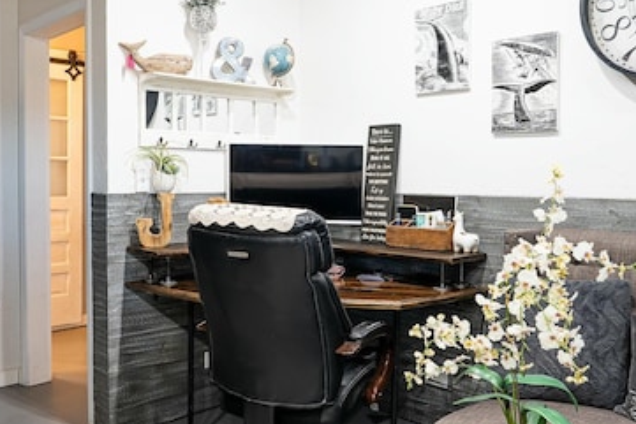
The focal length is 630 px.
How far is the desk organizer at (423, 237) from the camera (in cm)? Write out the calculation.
Edges: (385, 237), (453, 237)
Real span ≈ 33.2 cm
Span in pixels = 453 - 385 = 68 px
Distance = focal length * real span / span in pixels = 630 * 33.2 / 68 = 307.6 cm
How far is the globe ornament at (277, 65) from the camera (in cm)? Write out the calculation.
Edges: (280, 42), (280, 85)
Real span ≈ 26.0 cm
Span in pixels = 85 - 42 = 43 px
Distance = focal length * real span / span in pixels = 630 * 26.0 / 43 = 380.9 cm
